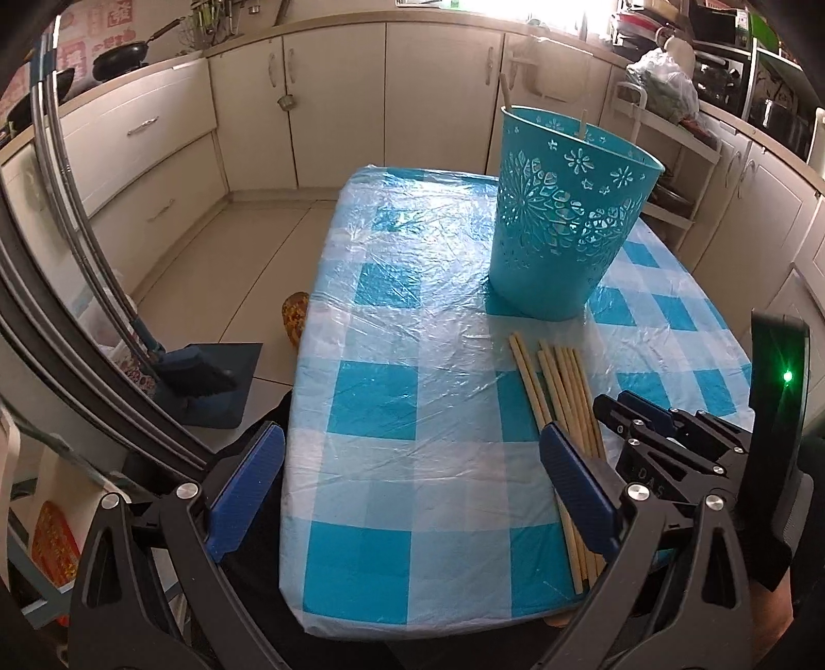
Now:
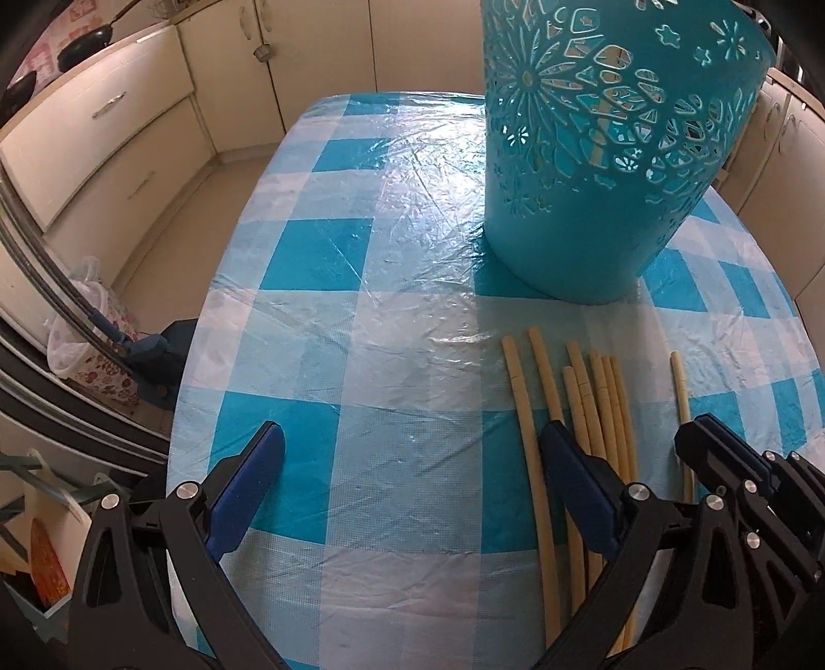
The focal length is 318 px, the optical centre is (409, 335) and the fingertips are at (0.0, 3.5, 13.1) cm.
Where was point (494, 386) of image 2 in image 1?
[500, 359]
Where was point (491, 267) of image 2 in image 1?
[494, 299]
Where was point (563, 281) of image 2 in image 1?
[536, 306]
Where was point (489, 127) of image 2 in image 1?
[498, 220]
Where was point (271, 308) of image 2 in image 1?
[365, 315]
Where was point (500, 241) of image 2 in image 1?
[499, 284]
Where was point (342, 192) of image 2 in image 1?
[397, 247]
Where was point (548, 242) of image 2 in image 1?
[527, 284]
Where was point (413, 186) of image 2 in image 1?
[443, 247]
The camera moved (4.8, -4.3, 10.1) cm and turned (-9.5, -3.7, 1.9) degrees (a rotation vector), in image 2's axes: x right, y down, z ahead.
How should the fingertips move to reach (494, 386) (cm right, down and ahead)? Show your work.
In image 1: (500, 359)
Lens distortion: small
Without the rotation = (500, 359) rotated by (9.5, 3.7, -1.9) degrees = (523, 303)
Disparity in y = 303 − 386 = -83 px
Pixels from centre = 303 − 335 = -32 px
Depth = (focal length × move down − pixels from centre × move ahead) / disparity = (318 × (-4.3) − (-32) × 10.1) / (-83) = (-1367.4 − (-323.2)) / (-83) = -1044.2 / (-83) = 12.6 cm
Right of the camera = (x − centre x) × depth / focal length = (494 − 409) × 12.6 / 318 = 3.4 cm
Down from the camera = (y − centre y) × depth / focal length = (386 − 335) × 12.6 / 318 = 2.0 cm
From the fingertips = (right, down, depth) − fingertips = (3.4, 2.0, 12.6) − (0.0, 3.5, 13.1) = (3.4, -1.5, -0.5) cm
Is that point where the fingertips would close? maybe
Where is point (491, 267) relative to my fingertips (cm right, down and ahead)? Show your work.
In image 1: (494, 299)
Lens distortion: too large to triangulate
Estimated depth ≈ 15.8 cm
Right of the camera ≈ 4.2 cm
Down from the camera ≈ -3.5 cm
From the fingertips = (right, down, depth) − fingertips = (4.2, -3.5, 15.8) − (0.0, 3.5, 13.1) = (4.2, -7.0, 2.7) cm
Is that point where the fingertips would close? no
